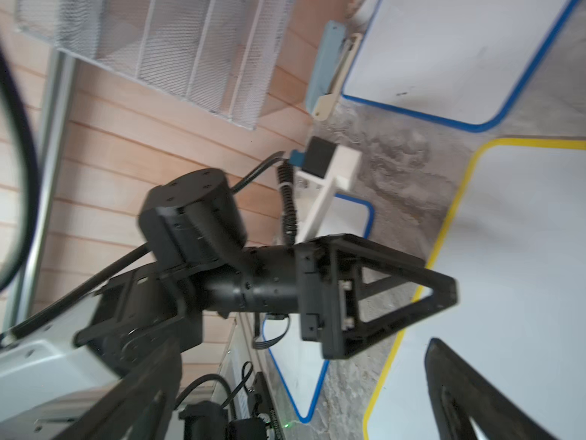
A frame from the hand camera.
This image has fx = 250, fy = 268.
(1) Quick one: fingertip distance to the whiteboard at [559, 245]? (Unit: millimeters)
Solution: Distance is 187mm.
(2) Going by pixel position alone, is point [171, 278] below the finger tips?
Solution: No.
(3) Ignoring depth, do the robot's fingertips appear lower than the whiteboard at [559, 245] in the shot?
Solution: Yes.
